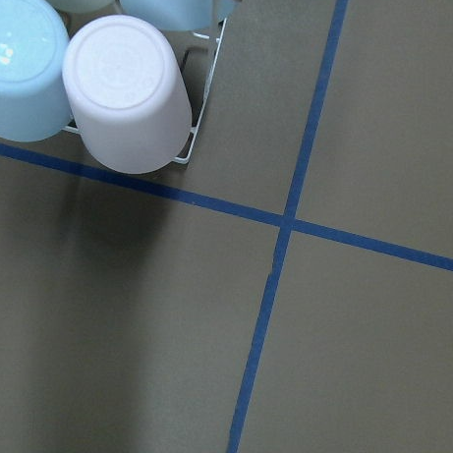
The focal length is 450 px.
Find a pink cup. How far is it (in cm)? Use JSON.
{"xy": [128, 90], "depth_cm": 22.6}
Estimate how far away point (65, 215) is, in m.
0.379
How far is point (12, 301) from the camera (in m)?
0.374
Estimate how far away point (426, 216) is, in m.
0.390
